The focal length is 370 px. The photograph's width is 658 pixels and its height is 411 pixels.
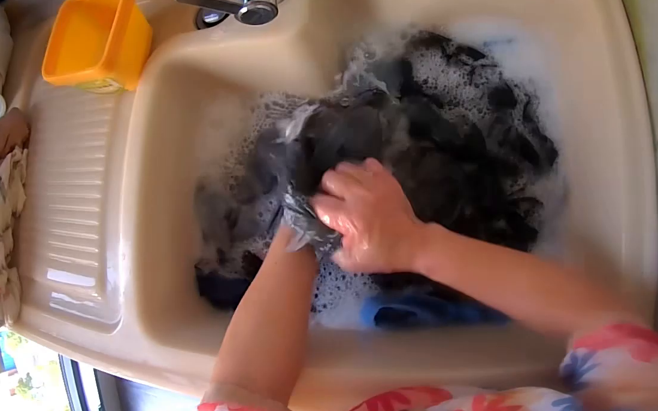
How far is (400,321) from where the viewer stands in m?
0.441

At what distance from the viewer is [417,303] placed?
439 millimetres

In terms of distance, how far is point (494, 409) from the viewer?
0.732 feet

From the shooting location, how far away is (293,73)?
1.526ft

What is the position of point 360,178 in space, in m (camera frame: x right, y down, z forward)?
(0.028, -0.025, 0.336)

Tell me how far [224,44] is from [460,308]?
0.439 meters

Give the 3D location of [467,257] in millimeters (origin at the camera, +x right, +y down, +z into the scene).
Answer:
(128, 49, 327)

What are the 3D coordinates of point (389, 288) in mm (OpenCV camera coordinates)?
(75, 105, 454)

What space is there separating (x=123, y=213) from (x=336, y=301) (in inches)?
11.37

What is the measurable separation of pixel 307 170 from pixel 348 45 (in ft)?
0.799

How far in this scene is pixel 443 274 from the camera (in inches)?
12.74

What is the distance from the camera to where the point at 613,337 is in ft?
0.709

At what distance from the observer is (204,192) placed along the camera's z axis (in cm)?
49.4

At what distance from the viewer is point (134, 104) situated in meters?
0.405

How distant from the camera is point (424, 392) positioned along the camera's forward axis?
0.304 meters
